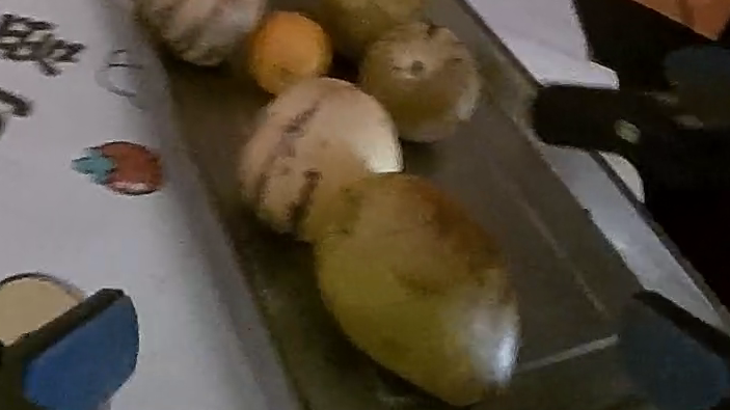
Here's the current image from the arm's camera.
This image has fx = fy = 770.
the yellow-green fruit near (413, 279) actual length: 0.07m
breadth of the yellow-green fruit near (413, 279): 0.05m
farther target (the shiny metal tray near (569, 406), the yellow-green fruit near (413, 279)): the shiny metal tray
